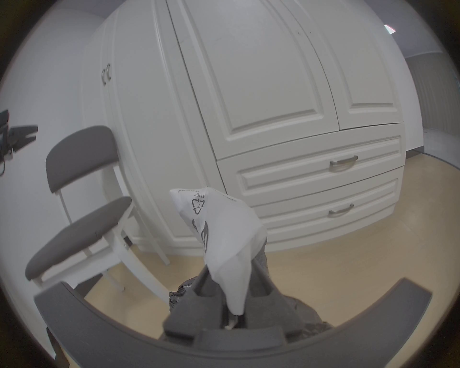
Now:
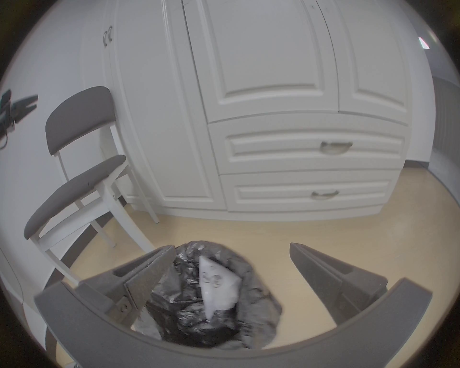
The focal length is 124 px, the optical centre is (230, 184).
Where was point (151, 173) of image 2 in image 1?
[159, 214]
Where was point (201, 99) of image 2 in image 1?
[208, 136]
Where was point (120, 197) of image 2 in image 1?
[125, 238]
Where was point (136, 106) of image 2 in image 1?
[140, 146]
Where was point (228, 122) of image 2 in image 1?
[237, 157]
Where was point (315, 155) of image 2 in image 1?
[325, 175]
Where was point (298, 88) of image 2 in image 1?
[300, 114]
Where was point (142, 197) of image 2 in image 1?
[151, 239]
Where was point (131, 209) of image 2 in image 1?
[139, 250]
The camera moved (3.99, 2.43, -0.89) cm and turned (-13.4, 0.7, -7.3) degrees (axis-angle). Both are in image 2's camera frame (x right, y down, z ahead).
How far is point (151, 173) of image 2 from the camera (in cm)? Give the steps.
Match in image 1: (159, 214)
Lens distortion: too large to triangulate
Depth by eye ≈ 53.7 cm
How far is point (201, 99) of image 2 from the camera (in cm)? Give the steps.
Match in image 1: (208, 136)
Lens distortion: too large to triangulate
Depth by eye ≈ 32.3 cm
